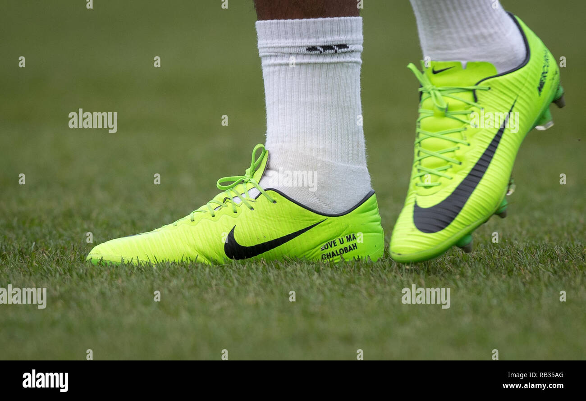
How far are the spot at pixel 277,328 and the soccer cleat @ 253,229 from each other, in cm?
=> 19.3 cm
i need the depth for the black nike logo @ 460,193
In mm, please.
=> 823 mm
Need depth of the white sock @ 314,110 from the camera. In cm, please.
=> 90.9 cm
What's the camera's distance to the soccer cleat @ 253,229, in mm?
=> 902 mm
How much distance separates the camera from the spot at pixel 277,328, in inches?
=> 28.6 in
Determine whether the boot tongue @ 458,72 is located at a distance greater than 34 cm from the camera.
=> yes
